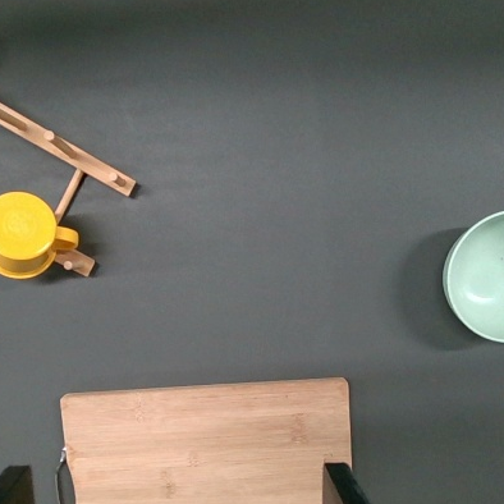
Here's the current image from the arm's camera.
Question: my fingertips and the cutting board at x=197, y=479: how far apart? Roughly is fine.
Answer: 44 centimetres

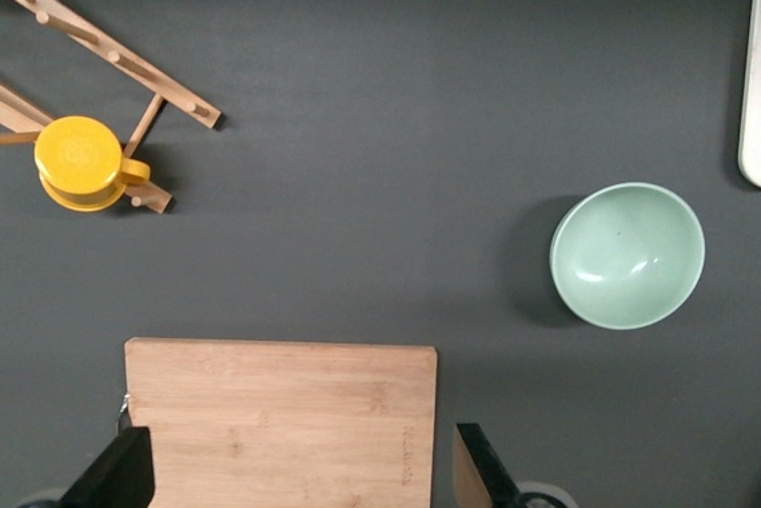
Question: my fingertips and the cutting board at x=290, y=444: how far apart? Roughly is fine.
Answer: 42 centimetres

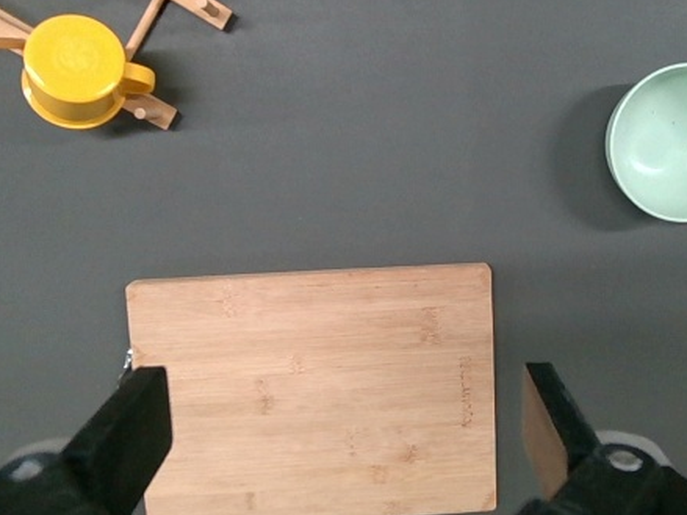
Question: my fingertips and the cutting board at x=330, y=393: how far apart? Roughly is fine.
Answer: 42 centimetres

